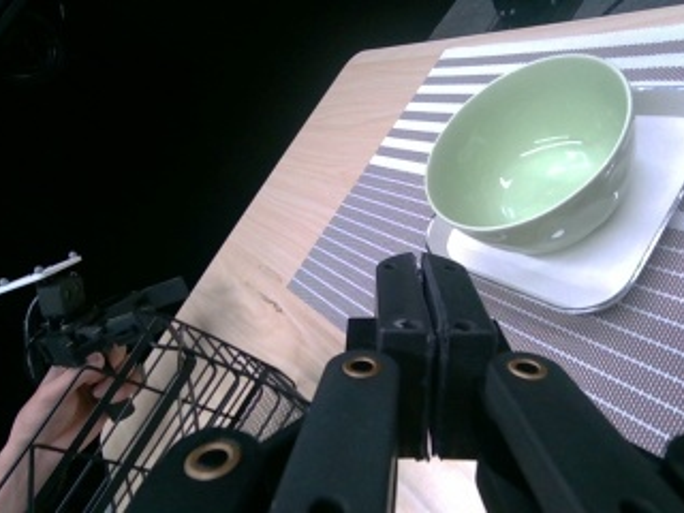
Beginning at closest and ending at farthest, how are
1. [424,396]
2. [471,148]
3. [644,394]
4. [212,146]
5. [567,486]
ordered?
[567,486]
[424,396]
[644,394]
[471,148]
[212,146]

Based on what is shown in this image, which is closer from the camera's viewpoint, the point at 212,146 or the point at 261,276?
the point at 261,276

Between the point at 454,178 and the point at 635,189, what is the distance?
0.351 ft

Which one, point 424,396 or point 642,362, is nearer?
point 424,396

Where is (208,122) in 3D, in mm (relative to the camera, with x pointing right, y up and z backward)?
(-321, 323, -1140)

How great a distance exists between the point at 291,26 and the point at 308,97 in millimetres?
178

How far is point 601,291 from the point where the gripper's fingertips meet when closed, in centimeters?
18.5

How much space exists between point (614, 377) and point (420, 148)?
0.878 feet

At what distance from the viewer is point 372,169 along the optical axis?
0.46m

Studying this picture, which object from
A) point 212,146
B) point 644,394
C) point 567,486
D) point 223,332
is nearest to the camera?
point 567,486

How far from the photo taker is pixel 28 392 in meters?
1.11

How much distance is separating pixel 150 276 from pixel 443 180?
101.8 cm

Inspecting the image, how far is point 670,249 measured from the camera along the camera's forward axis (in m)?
0.23

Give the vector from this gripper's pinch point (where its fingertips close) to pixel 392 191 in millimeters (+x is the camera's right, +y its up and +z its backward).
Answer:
(31, 66, -313)

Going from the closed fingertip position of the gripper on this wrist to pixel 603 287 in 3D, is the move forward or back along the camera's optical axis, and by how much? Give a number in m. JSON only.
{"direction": "forward", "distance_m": 0.135}

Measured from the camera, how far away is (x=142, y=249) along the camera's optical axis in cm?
113.8

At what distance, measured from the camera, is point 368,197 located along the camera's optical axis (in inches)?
17.56

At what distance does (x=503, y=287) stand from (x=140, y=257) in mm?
1030

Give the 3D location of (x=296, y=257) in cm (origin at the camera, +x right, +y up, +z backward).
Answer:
(-4.7, -0.1, -48.3)

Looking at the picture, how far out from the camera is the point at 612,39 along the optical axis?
33.3 centimetres

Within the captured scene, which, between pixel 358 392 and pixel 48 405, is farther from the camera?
pixel 48 405

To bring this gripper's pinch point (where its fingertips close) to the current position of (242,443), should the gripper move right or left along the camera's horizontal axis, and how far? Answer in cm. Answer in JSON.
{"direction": "left", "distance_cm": 2.8}

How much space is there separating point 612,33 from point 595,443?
383 mm

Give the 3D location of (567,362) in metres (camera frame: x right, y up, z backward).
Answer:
(0.122, -0.057, -0.244)

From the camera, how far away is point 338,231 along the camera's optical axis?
0.45 metres

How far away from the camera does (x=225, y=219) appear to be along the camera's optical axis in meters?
1.23

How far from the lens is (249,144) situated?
47.78 inches
